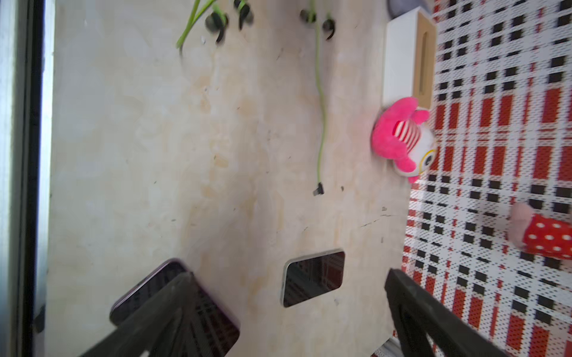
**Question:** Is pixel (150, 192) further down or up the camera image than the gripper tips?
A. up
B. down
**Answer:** A. up

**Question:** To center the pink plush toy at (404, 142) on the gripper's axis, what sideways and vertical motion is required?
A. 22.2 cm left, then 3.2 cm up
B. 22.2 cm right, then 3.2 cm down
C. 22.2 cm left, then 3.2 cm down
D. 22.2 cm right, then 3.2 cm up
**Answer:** B. 22.2 cm right, then 3.2 cm down

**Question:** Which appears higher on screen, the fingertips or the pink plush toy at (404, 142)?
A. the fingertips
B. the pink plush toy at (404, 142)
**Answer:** B. the pink plush toy at (404, 142)

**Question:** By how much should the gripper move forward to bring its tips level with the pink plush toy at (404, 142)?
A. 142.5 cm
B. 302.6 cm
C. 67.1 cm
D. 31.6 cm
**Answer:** D. 31.6 cm

